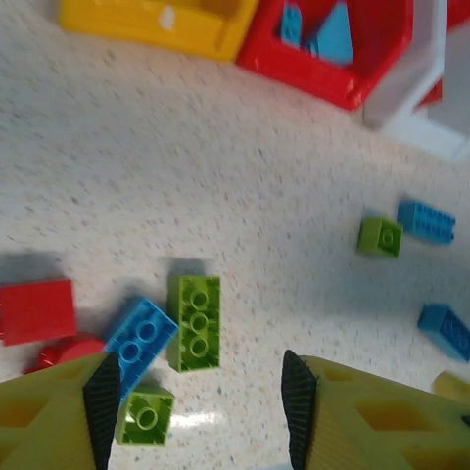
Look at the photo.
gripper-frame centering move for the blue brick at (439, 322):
23.8 cm to the right / 17.8 cm down
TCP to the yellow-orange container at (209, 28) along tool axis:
21.8 cm
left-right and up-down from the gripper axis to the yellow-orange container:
0.3 cm to the right / 8.0 cm up
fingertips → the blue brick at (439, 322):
37.8 cm
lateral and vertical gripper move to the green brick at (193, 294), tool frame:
0.6 cm to the left / 8.1 cm down
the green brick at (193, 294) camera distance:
25.9 cm
